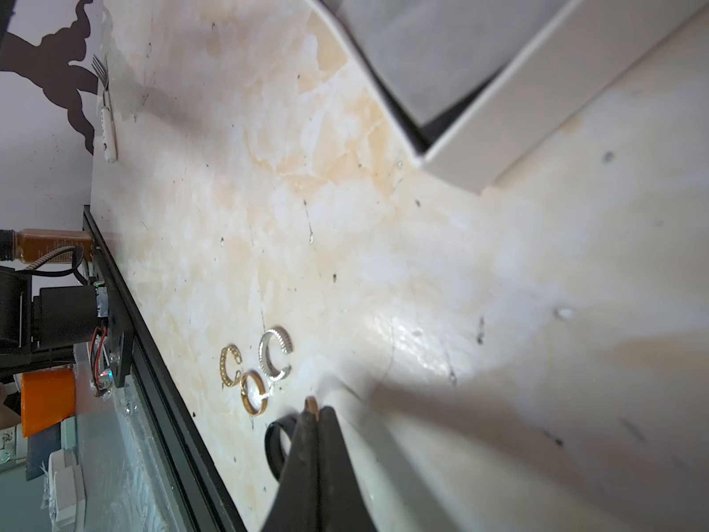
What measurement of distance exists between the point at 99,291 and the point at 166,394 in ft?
0.632

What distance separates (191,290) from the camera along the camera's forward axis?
19.4 cm

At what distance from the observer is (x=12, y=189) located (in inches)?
17.16

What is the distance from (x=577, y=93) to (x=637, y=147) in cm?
1.5

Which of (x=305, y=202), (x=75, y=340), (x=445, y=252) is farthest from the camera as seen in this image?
(x=75, y=340)

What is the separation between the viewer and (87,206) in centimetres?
51.4

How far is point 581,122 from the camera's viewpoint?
0.067m

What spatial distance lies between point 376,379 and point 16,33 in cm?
70.0

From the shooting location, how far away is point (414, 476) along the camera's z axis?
9.2 centimetres

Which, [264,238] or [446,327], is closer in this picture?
[446,327]

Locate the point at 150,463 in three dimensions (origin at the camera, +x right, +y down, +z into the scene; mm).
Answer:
(-172, 155, 236)

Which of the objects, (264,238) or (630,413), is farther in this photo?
(264,238)

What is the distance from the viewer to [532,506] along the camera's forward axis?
0.244 feet

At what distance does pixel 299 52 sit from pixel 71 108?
0.605m

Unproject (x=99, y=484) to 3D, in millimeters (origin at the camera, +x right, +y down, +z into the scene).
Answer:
(-351, 281, 379)

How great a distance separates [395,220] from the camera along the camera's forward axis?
0.095 metres

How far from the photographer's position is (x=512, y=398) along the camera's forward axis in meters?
0.076
